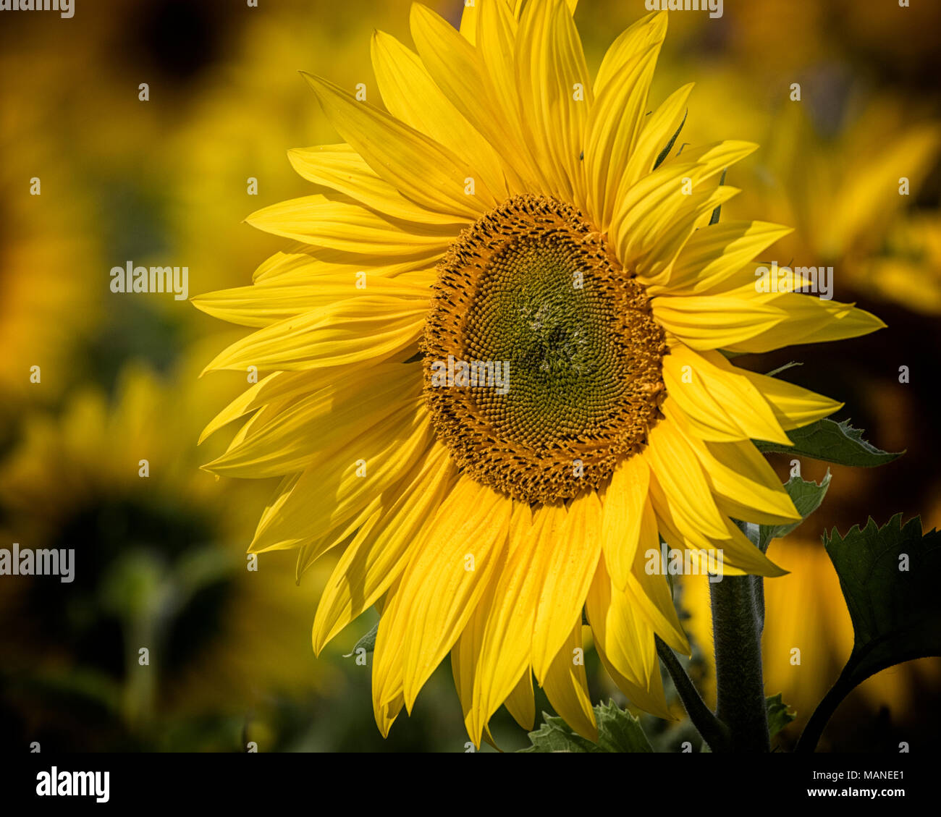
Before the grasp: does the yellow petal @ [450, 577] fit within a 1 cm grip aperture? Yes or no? No.
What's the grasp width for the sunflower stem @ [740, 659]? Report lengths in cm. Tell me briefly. The sunflower stem @ [740, 659] is approximately 1.4 cm in width.
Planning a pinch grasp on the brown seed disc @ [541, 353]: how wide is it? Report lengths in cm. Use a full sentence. The breadth of the brown seed disc @ [541, 353] is about 9.6 cm.
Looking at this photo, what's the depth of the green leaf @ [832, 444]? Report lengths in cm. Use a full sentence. The photo places the green leaf @ [832, 444] at a depth of 40.9 cm.
